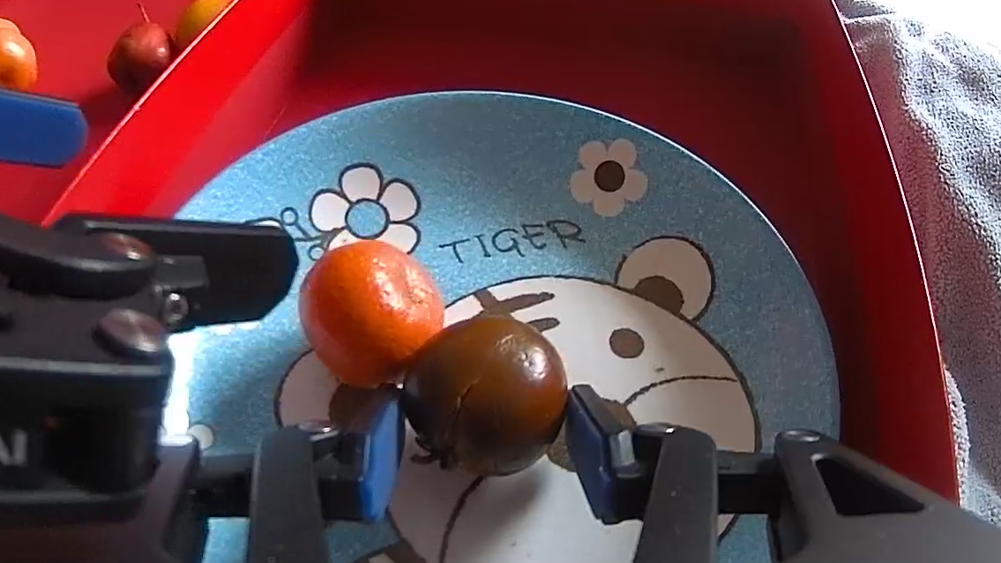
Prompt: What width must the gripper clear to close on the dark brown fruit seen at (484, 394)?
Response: 3.4 centimetres.

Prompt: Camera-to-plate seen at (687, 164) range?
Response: 20.8 centimetres.

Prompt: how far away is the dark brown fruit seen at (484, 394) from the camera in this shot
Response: 12.9 centimetres.

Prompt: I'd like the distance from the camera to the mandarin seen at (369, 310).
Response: 14.8 centimetres.

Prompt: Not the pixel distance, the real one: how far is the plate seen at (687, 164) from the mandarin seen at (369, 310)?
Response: 11.8 centimetres.

